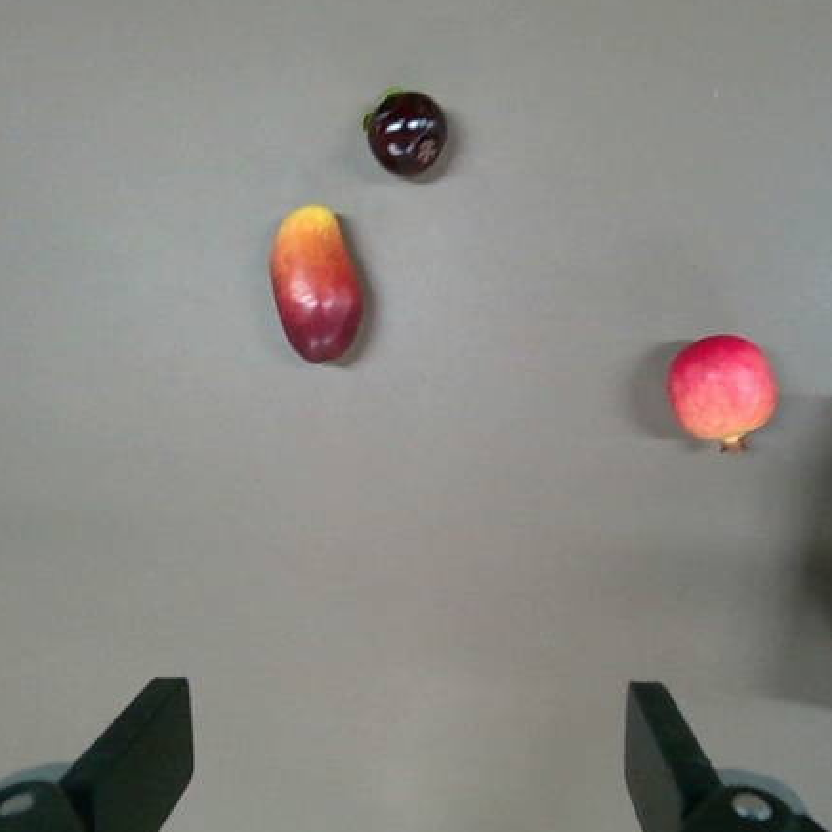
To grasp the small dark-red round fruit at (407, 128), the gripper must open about 6cm.
